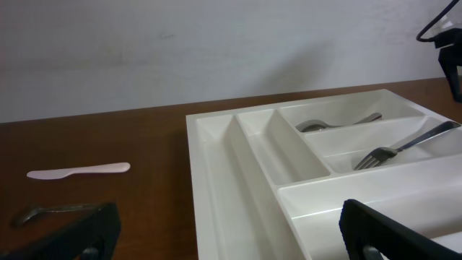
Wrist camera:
Operator: What's the straight-line gap from fingertip to the tray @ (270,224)? Roughly is fine.
Robot: ~20 cm
Operator: What's the straight-line gap from fingertip to the fork @ (382,154)? Roughly is fine.
Robot: ~37 cm
Operator: What's the straight-line gap from fingertip to the spoon @ (313,125)? Roughly is fine.
Robot: ~40 cm
